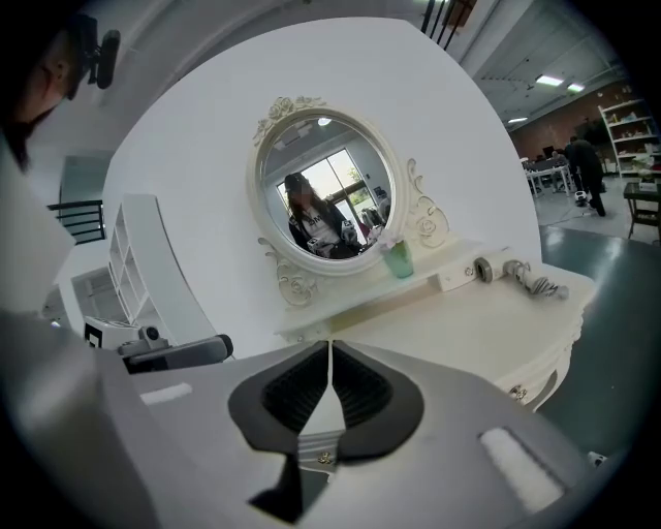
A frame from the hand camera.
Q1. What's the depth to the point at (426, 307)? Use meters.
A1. 0.392 m

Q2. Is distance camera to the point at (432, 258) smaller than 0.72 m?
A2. Yes

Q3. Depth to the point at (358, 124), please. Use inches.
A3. 16.0 in

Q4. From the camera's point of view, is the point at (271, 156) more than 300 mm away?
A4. Yes

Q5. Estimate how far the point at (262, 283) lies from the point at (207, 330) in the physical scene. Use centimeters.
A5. 59.2 cm

